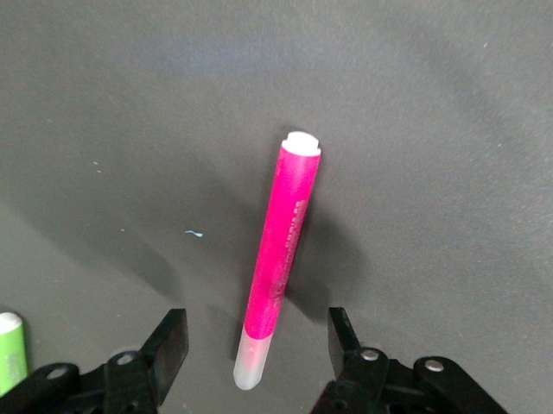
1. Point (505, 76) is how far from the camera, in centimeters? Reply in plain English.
The camera sees point (505, 76) at a depth of 11.3 centimetres.
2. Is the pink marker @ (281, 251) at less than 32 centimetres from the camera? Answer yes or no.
Yes
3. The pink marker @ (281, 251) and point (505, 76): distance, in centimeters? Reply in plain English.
The segment joining the pink marker @ (281, 251) and point (505, 76) has a length of 10.2 centimetres.
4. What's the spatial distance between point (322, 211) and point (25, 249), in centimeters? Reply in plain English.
Point (322, 211) and point (25, 249) are 17.0 centimetres apart.
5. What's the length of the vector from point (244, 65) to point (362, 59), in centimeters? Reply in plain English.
Going straight from point (244, 65) to point (362, 59) covers 4.4 centimetres.
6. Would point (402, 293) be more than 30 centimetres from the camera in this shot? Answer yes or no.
No
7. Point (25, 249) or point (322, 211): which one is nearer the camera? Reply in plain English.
Weighing point (25, 249) against point (322, 211) for camera distance, the nearer is point (322, 211).
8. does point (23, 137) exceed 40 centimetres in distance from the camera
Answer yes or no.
No
